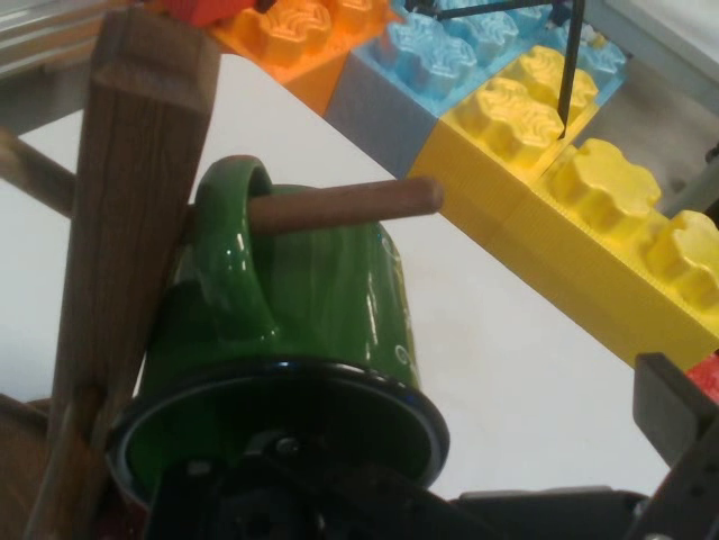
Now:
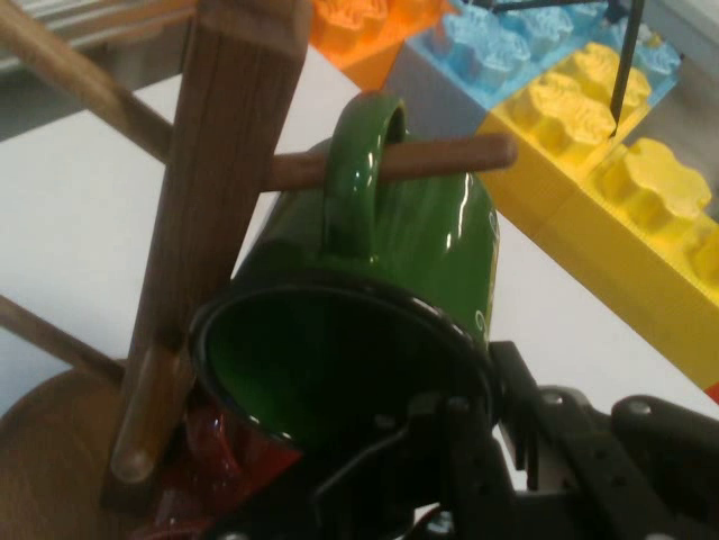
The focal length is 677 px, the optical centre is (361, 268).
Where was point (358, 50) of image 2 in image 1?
[304, 62]
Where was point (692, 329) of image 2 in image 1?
[649, 325]
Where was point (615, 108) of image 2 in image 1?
[562, 110]
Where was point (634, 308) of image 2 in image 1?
[592, 307]
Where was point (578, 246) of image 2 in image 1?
[533, 249]
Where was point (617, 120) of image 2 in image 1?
[565, 122]
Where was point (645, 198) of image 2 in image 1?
[596, 198]
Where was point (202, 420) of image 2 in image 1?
hidden
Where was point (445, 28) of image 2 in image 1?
[390, 37]
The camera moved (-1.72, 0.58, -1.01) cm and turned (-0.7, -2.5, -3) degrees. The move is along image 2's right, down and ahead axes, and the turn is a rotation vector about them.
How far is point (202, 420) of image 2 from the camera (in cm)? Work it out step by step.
Match in image 1: hidden, so can't triangulate
Depth by eye ≈ 26.1 cm
